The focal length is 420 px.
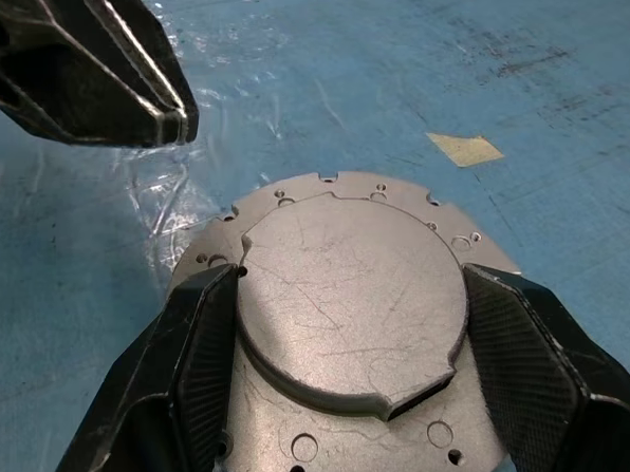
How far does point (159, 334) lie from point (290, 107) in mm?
169

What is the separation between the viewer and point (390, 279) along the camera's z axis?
98 mm

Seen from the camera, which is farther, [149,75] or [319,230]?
[319,230]

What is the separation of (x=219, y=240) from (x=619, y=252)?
150 mm

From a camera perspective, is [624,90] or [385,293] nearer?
[385,293]

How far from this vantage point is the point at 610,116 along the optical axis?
0.214 m

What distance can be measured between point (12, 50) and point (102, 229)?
11.6 centimetres

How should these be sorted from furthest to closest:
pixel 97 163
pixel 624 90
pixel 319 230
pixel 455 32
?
pixel 455 32 → pixel 624 90 → pixel 97 163 → pixel 319 230

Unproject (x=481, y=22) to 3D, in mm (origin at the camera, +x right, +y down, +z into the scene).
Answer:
(110, -141, 275)

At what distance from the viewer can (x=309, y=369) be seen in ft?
0.277

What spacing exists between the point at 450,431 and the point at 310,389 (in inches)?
1.15

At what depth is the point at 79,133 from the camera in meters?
0.064

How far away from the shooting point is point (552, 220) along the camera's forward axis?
17.1 cm

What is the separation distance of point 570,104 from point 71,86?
0.238 metres

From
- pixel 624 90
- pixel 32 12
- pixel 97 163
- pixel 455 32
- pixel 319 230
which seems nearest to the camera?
pixel 32 12

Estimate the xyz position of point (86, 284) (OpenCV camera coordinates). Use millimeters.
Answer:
(-84, 18, 150)

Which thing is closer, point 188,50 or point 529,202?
point 529,202

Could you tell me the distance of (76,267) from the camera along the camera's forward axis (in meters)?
0.154

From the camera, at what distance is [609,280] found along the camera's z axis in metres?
0.153

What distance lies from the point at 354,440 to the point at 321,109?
0.172 metres

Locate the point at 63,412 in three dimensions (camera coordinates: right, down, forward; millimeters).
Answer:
(-76, 53, 123)

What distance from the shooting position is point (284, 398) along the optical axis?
0.284 ft

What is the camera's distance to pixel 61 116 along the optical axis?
2.54 inches
